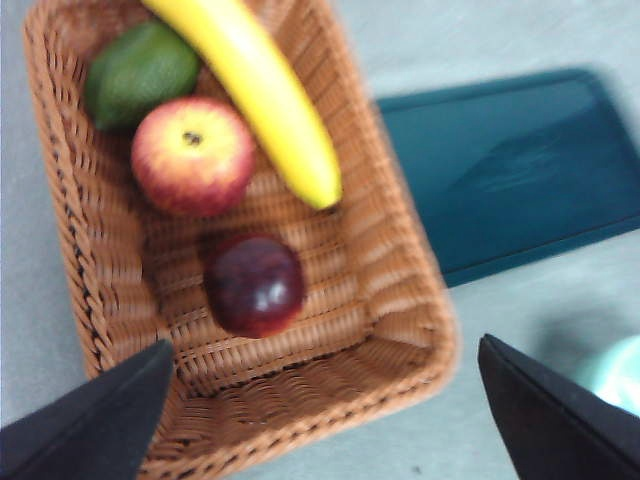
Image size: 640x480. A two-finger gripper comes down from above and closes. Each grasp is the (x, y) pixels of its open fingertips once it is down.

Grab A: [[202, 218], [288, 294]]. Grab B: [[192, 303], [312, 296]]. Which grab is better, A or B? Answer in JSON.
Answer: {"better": "B", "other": "finger_hits_object"}

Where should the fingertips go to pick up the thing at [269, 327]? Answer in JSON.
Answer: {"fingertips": [[184, 267], [318, 312]]}

